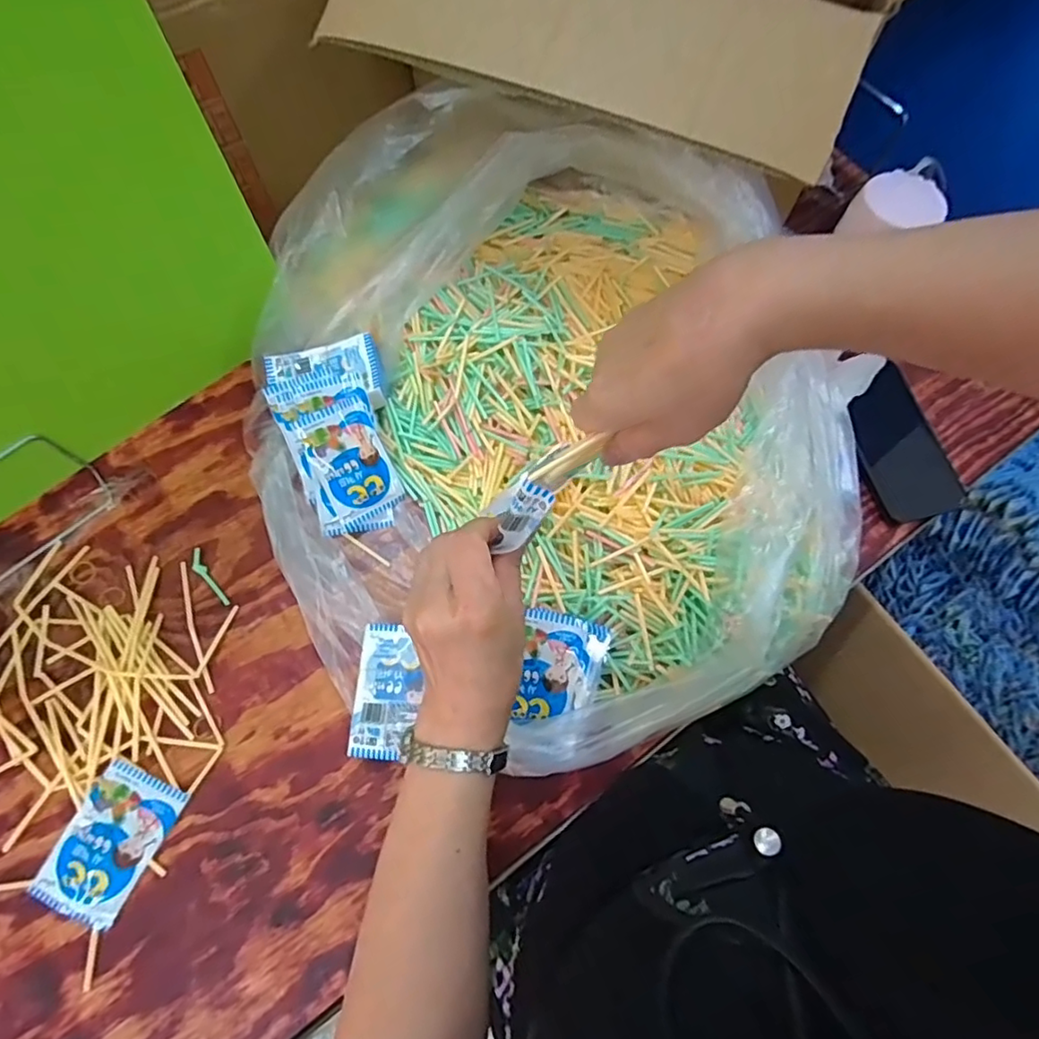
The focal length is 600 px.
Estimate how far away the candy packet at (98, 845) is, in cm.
46.3
